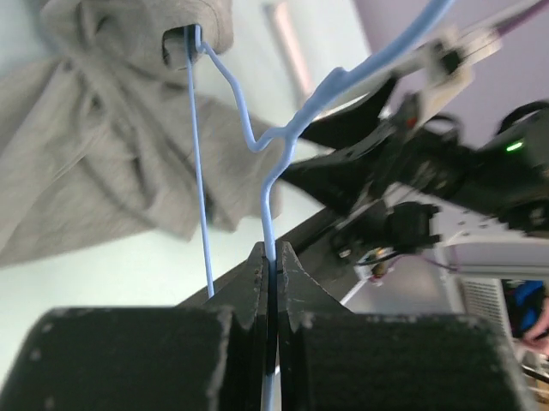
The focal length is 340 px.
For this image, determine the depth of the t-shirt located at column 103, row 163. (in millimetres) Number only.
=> 351
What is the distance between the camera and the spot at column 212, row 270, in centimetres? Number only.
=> 43.9
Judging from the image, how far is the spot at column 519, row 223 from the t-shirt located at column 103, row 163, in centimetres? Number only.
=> 41.0
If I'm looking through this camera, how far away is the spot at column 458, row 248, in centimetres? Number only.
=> 85.8
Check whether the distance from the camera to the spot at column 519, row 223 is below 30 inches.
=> Yes
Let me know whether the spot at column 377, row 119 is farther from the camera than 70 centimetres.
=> No
